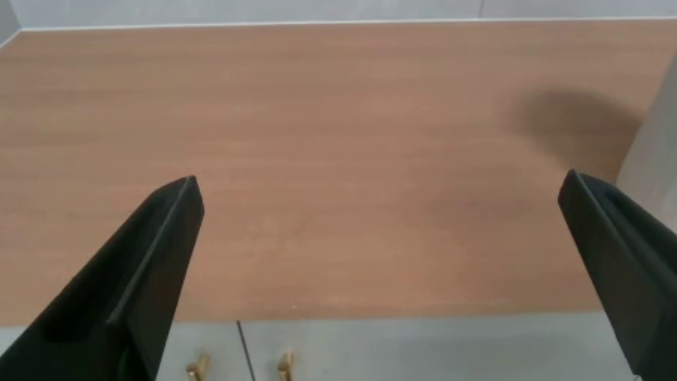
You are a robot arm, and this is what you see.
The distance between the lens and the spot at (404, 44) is 0.746 meters.
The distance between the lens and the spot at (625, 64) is 0.692 meters.
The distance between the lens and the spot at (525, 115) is 0.583 meters.
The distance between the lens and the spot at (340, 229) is 0.433 meters.
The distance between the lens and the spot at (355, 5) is 0.798 meters.
